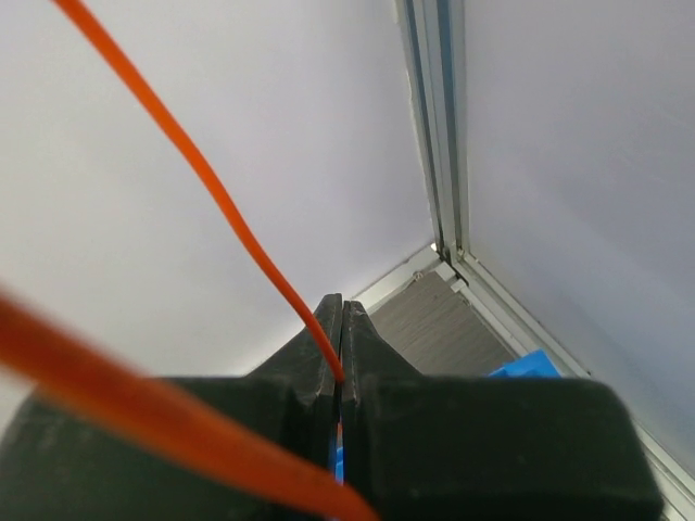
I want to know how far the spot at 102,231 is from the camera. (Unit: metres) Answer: 0.272 metres
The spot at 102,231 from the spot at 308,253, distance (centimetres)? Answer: 18.0 centimetres
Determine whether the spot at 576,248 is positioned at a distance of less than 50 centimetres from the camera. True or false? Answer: true
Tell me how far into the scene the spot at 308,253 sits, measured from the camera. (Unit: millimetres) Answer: 405 millimetres
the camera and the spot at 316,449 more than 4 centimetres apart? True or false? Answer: true
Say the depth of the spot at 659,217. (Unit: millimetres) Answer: 231 millimetres
